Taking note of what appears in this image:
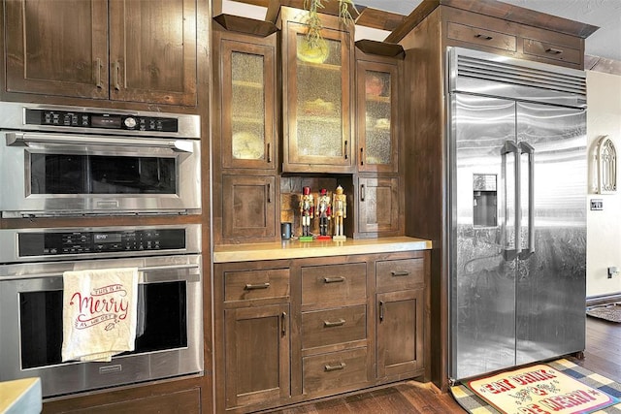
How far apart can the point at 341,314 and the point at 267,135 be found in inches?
50.2

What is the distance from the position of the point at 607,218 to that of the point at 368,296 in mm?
3643

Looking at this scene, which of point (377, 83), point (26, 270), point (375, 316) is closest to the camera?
point (26, 270)

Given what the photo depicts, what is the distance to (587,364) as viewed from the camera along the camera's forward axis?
2.59 m

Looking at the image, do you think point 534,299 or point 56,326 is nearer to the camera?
point 56,326

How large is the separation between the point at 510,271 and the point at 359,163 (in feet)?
4.30

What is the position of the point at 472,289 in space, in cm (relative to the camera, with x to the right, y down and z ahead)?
(108, 55, 229)

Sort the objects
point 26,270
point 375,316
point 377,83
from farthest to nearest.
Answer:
point 377,83 → point 375,316 → point 26,270

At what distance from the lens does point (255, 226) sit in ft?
7.71

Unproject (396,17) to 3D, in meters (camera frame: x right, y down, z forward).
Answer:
(0.73, -1.60, 2.89)

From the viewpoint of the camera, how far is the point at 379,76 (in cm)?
260

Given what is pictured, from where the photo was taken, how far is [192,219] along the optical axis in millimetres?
1733

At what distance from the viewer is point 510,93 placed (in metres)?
2.37

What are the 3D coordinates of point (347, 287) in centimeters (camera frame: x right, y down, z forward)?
(23, 50, 212)

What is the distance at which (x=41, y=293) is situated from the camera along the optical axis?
1.52 m

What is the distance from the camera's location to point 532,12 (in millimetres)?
2387

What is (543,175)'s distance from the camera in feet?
8.16

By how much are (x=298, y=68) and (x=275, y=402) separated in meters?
2.12

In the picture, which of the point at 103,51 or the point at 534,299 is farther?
the point at 534,299

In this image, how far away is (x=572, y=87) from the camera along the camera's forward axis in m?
2.59

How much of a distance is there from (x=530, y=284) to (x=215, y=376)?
2208mm

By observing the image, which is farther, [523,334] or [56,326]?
[523,334]

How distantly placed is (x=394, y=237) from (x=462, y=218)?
1.74ft
